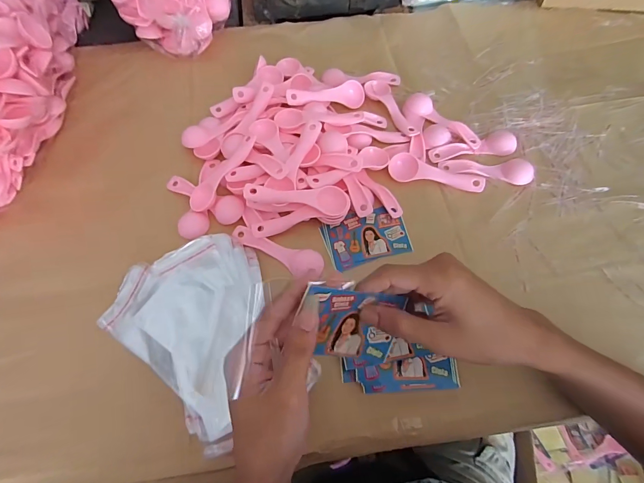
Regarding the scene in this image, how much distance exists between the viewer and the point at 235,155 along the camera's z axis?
412 mm

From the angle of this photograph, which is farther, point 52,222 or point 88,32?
point 88,32

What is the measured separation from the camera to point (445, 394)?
32.8cm

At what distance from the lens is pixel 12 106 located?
372 millimetres

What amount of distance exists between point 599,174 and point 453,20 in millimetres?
323

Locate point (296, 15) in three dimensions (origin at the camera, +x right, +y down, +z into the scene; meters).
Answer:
(-0.042, -0.374, 0.568)

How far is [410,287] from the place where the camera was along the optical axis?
0.252 meters

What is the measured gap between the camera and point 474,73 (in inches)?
19.87

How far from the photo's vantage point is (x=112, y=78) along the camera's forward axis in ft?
1.697

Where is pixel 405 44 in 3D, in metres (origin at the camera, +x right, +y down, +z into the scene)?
(0.129, -0.304, 0.528)

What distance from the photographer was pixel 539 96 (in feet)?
1.517

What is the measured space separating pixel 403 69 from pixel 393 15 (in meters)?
0.120

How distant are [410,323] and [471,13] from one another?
54.8cm

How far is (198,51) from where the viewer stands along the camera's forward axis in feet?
1.723

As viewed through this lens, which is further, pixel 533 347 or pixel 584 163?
pixel 584 163

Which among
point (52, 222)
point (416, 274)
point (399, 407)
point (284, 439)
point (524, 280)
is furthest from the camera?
point (52, 222)

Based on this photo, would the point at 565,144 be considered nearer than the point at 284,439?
No

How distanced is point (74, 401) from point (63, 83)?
434mm

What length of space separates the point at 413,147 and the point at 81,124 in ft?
1.498

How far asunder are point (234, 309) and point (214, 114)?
0.923 feet

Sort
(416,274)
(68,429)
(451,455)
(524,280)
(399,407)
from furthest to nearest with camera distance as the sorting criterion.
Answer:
(451,455) > (68,429) > (524,280) > (399,407) > (416,274)

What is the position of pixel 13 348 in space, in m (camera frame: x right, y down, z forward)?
(-0.355, 0.124, 0.396)

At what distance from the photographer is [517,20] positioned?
0.551 meters
